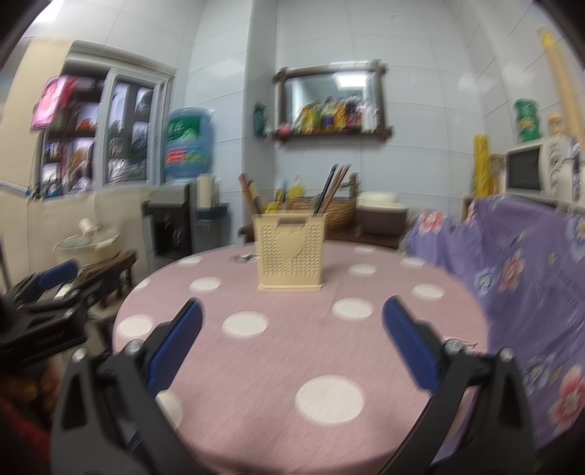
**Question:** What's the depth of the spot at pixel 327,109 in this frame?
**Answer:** approx. 124.8 cm

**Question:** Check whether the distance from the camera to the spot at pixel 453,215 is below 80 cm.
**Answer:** no

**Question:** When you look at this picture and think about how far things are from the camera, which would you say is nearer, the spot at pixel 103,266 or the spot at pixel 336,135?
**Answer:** the spot at pixel 103,266

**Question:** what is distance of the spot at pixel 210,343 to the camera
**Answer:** approx. 28.1 cm

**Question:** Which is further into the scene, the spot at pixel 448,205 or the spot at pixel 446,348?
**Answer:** the spot at pixel 448,205

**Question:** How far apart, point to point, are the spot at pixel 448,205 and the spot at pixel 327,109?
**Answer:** approx. 98.2 cm

